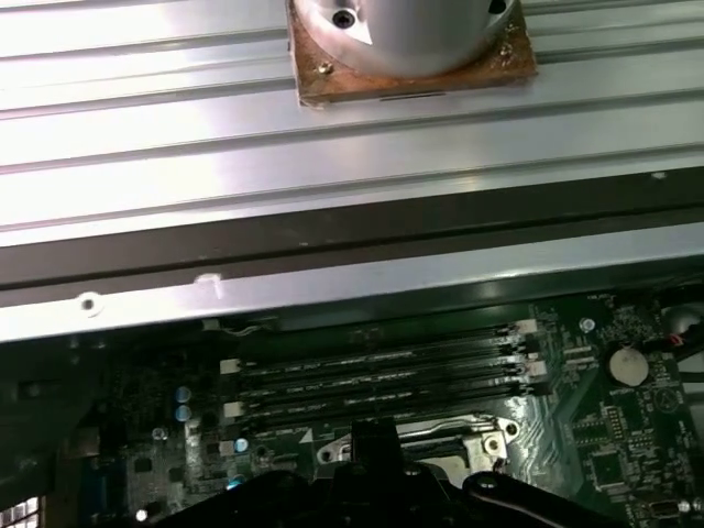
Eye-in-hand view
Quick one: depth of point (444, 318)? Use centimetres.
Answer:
23.2 centimetres
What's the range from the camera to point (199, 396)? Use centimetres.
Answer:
22.2 centimetres
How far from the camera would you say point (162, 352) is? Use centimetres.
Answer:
22.6 centimetres
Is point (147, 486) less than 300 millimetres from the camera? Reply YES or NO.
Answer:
YES
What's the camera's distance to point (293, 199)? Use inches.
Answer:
10.6 inches
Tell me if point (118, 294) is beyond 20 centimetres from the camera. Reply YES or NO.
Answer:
NO
